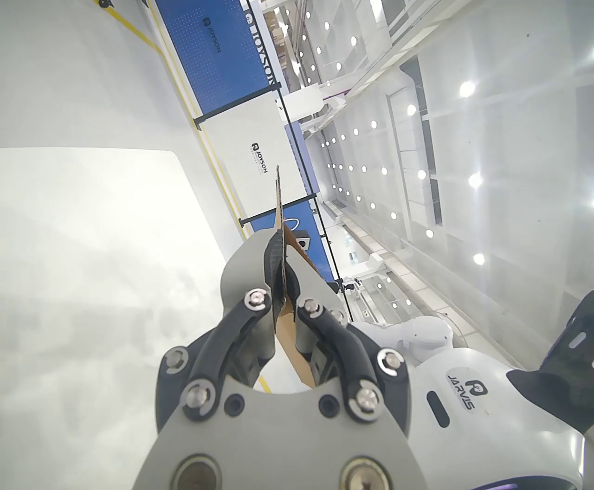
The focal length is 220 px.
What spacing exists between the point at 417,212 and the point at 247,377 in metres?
6.33

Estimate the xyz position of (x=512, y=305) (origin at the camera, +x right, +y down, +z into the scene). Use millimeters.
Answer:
(4068, 999, 3676)

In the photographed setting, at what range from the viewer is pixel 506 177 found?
3239 mm

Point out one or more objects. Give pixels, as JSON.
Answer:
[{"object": "brown cardboard carton", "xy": [280, 203]}]

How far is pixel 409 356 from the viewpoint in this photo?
2.007ft

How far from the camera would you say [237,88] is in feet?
8.81

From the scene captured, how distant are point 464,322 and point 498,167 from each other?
3331mm

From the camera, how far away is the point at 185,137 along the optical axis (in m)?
2.35

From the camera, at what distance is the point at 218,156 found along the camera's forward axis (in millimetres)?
3007

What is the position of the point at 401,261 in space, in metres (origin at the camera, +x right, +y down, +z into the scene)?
(3.482, 0.375, 6.525)

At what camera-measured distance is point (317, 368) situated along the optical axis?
0.280 feet

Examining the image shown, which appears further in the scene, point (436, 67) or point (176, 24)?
point (436, 67)

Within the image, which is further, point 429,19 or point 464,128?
point 464,128

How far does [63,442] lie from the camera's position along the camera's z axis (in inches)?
7.78

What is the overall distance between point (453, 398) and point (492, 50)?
4489 mm

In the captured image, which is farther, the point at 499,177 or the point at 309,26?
the point at 309,26

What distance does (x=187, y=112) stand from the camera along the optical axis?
103.20 inches

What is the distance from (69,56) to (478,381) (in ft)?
7.14
